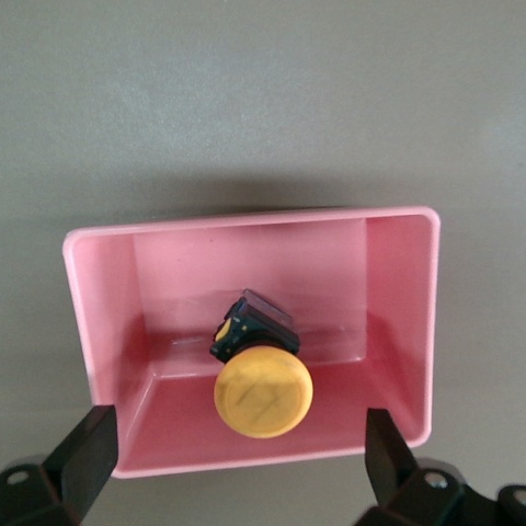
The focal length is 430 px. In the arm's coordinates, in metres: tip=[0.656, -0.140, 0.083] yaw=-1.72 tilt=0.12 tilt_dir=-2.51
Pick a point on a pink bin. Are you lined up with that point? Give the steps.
Pink bin: at (402, 307)
Going straight down, the gripper lands at: (245, 417)
Offset right in the picture ≈ 0.076 m
Offset up in the picture ≈ 0.030 m
Picture right, in the arm's axes = (cos(yaw), sin(yaw)) = (cos(-1.72), sin(-1.72)) = (-0.149, -0.989)
Picture up, in the arm's axes = (-sin(yaw), cos(yaw)) = (0.989, -0.149)
Move = offset right * picture right + offset up * picture up = 0.076 * (-0.149, -0.989) + 0.030 * (0.989, -0.149) = (0.018, -0.080) m
Goal = tip + move = (0.656, -0.140) + (0.018, -0.080) = (0.674, -0.220) m
Length of the move = sqrt(0.018^2 + (-0.080)^2) = 0.082 m
Lined up (within 0.02 m)? 0.082 >= 0.02, so no
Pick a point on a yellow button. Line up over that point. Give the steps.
Yellow button: at (262, 396)
Going straight down, the gripper lands at: (245, 417)
Offset right in the picture ≈ 0.007 m
Offset up in the picture ≈ 0.009 m
Picture right, in the arm's axes = (cos(yaw), sin(yaw)) = (cos(-1.72), sin(-1.72)) = (-0.149, -0.989)
Picture up, in the arm's axes = (-sin(yaw), cos(yaw)) = (0.989, -0.149)
Move = offset right * picture right + offset up * picture up = 0.007 * (-0.149, -0.989) + 0.009 * (0.989, -0.149) = (0.008, -0.008) m
Goal = tip + move = (0.656, -0.140) + (0.008, -0.008) = (0.664, -0.148) m
Length of the move = sqrt(0.008^2 + (-0.008)^2) = 0.011 m
Lined up to begin with (within 0.02 m)? 0.011 < 0.02, so yes
